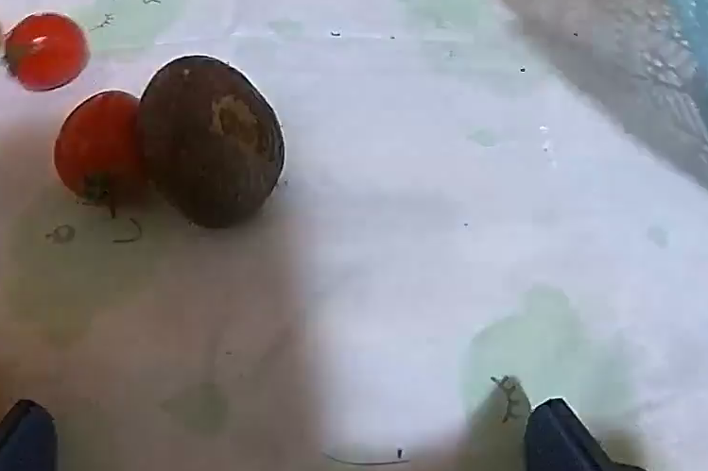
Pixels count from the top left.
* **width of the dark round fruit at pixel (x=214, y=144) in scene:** 1.5 inches
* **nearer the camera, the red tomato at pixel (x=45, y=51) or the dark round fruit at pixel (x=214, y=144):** the dark round fruit
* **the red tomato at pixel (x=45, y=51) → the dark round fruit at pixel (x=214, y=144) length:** 3.1 inches
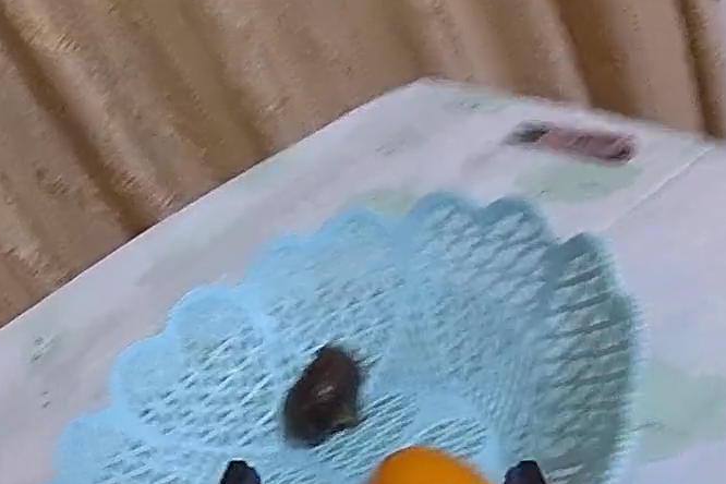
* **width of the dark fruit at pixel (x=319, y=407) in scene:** 1.1 inches
